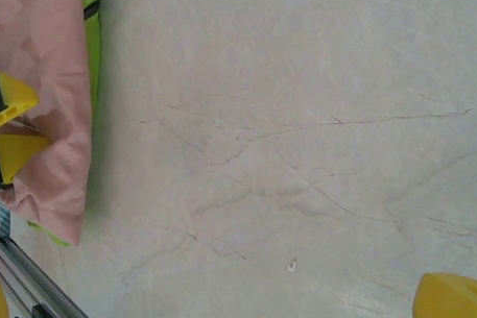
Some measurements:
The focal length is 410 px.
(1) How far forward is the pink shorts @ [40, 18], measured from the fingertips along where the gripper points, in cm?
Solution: Close to 33.0 cm.
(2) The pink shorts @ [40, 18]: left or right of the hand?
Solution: Going by the photo, left.
